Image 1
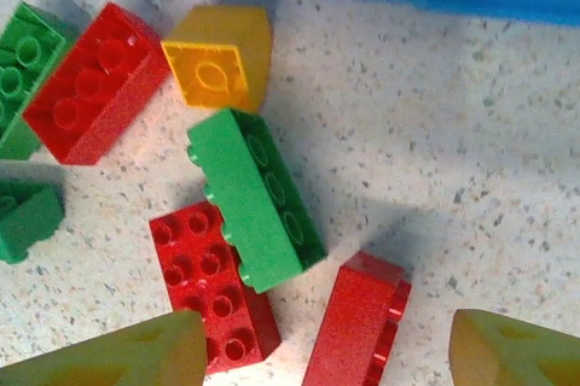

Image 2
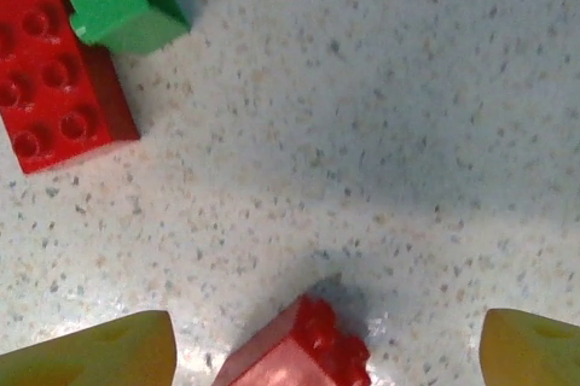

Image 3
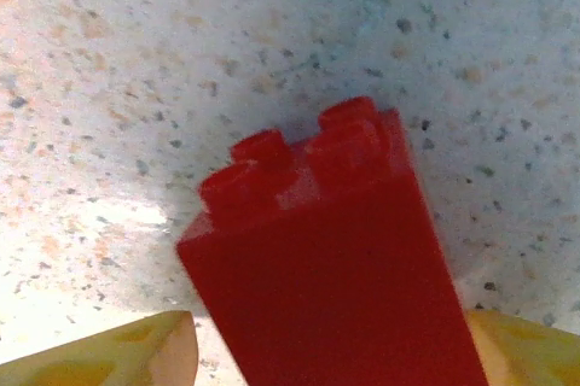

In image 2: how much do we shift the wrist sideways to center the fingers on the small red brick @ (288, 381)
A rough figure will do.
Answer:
1 centimeter to the left.
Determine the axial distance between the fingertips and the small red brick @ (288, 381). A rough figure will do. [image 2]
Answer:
2 centimeters.
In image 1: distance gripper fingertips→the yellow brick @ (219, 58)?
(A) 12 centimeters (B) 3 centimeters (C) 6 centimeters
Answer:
A
